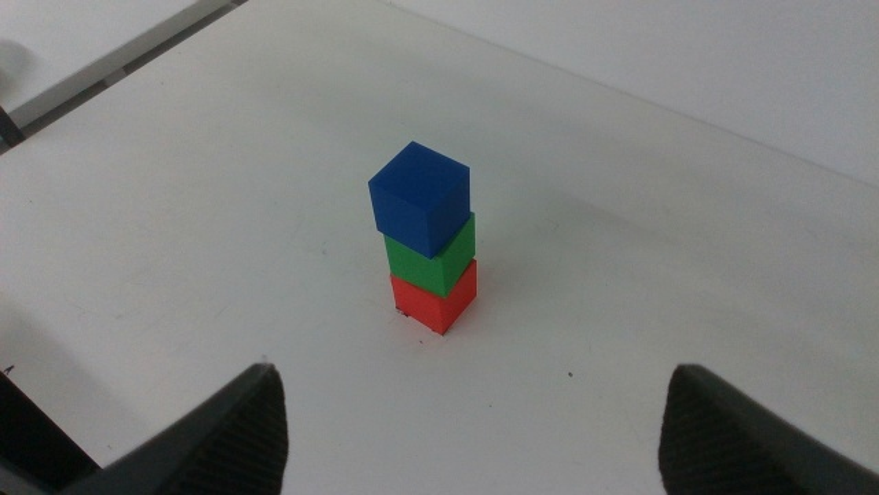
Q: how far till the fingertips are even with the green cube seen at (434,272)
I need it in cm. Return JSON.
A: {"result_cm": 32}
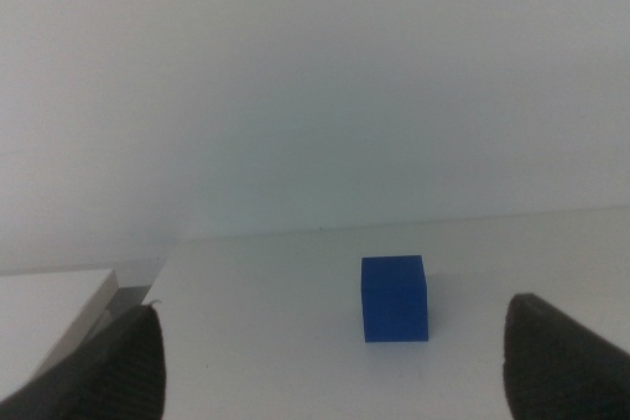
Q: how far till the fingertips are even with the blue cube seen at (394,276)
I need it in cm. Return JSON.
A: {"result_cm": 29}
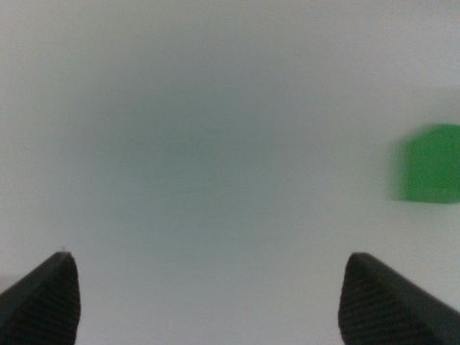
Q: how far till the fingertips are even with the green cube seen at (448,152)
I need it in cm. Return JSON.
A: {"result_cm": 20}
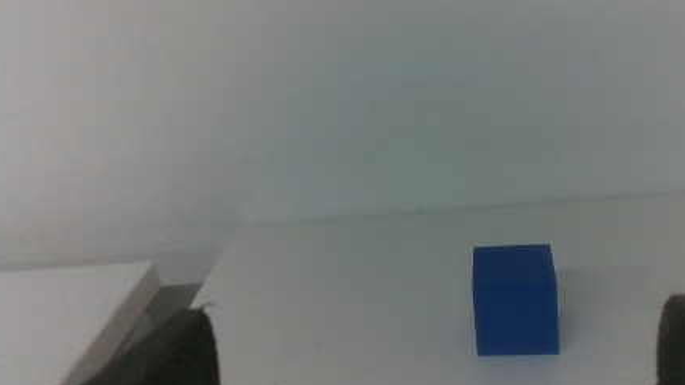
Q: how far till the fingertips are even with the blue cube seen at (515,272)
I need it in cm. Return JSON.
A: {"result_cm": 29}
